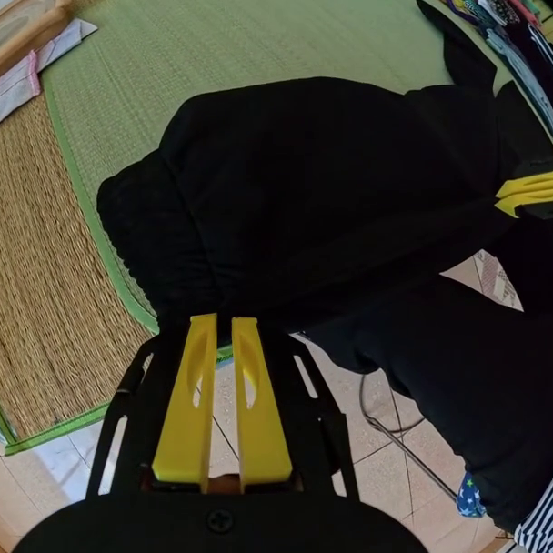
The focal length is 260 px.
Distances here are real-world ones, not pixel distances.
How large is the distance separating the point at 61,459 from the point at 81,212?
4.468 ft

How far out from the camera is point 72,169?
0.279 meters

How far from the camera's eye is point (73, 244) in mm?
271

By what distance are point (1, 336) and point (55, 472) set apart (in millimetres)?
1275

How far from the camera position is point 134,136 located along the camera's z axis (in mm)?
299

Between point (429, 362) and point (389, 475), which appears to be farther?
point (389, 475)

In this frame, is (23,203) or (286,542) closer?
(286,542)

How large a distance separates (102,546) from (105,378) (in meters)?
0.305

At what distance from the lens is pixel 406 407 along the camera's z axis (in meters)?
1.153

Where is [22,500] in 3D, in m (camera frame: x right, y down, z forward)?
(-1.548, 1.347, 0.608)

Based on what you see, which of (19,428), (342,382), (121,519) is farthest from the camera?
(342,382)

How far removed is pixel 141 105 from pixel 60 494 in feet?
5.836

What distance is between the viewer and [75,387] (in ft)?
0.810

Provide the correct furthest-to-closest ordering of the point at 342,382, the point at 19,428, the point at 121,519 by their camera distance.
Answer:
the point at 342,382 → the point at 19,428 → the point at 121,519

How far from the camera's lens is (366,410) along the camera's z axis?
1.117 meters

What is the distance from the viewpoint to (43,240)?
0.263 meters

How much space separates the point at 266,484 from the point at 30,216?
1.444 ft

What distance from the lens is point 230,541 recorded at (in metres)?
0.033

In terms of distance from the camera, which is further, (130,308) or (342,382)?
(342,382)

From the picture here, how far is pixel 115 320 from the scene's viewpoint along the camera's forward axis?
271 mm

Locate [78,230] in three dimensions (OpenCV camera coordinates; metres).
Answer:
(-0.255, -0.074, 0.275)

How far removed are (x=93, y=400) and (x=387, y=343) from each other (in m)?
0.433

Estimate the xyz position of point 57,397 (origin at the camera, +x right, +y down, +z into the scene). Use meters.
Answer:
(-0.299, 0.157, 0.238)
